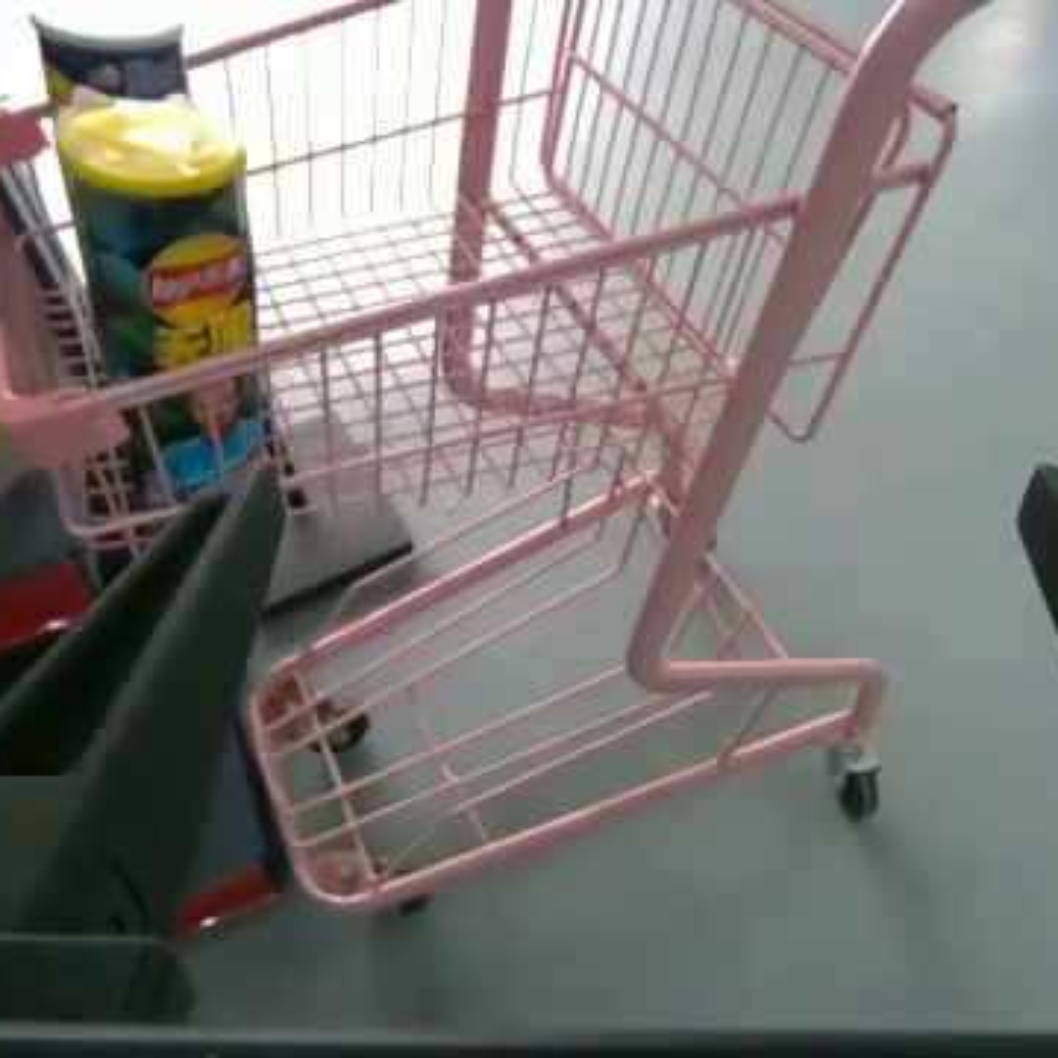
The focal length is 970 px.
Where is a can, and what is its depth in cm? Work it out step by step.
Location: (121, 60)
Opposite edges: (42, 59), (179, 50)
Apparent size = sqrt((179 - 42)^2 + (59 - 50)^2) = 137 px
Actual size ≈ 6.0 cm
Distance = focal length * actual size / apparent size = 970 * 6.0 / 137 = 42.5 cm
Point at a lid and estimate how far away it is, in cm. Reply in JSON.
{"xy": [142, 145], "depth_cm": 36.5}
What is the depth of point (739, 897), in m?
0.994
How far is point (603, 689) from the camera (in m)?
1.146
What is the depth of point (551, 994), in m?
0.933
